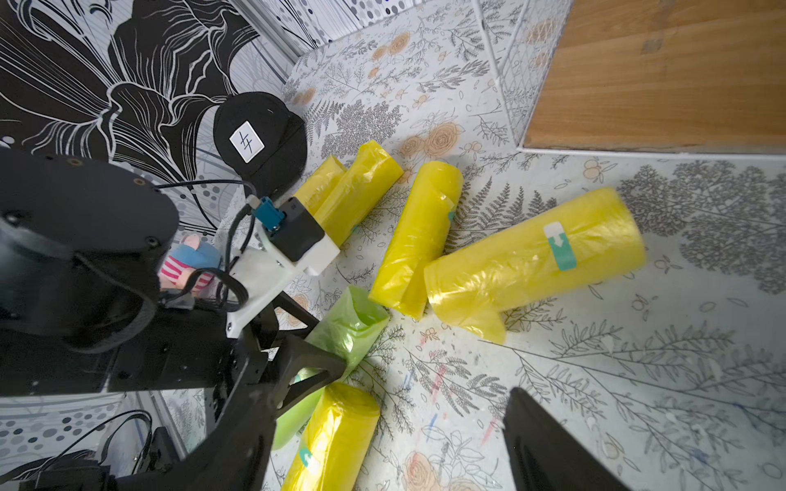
How does the arm need to move the fingertips, in the gripper frame, to reach the yellow roll seen at (579,244)? Report lengths in millimetres. Just the number. Use signs: + is right and up and forward. -> +112, +16, +85
